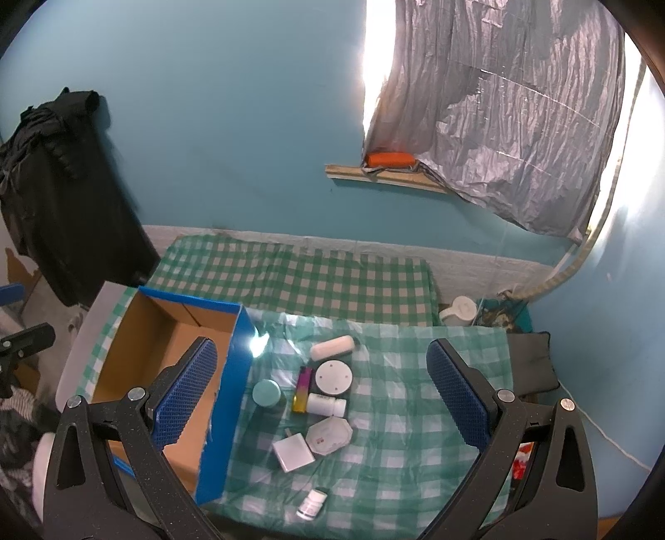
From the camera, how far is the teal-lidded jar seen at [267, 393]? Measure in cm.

32.2 cm

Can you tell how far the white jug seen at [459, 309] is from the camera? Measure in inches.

37.8 in

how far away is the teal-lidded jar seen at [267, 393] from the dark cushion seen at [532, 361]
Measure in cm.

105.6 cm

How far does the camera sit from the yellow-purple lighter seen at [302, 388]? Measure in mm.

377 mm

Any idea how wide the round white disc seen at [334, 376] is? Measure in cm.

5.8 cm

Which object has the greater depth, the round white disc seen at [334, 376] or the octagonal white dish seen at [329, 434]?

The round white disc

